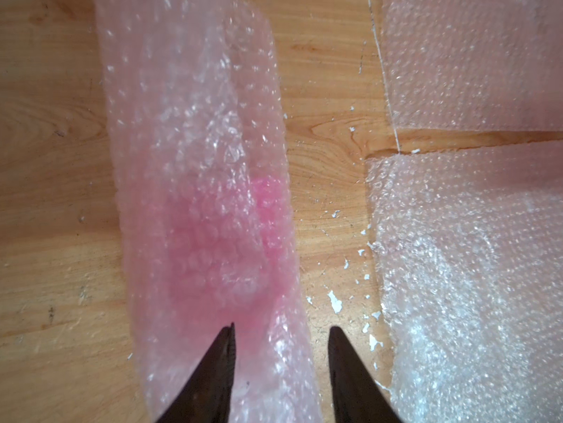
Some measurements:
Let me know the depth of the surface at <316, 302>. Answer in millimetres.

About 208mm.

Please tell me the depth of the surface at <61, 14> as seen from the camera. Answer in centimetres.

About 16.4cm.

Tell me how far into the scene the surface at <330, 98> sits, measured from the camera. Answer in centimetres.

About 21.1cm.

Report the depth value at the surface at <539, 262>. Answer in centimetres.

About 26.8cm.

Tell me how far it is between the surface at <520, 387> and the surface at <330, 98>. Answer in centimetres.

About 35.1cm.

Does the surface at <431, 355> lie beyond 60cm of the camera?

Nope.

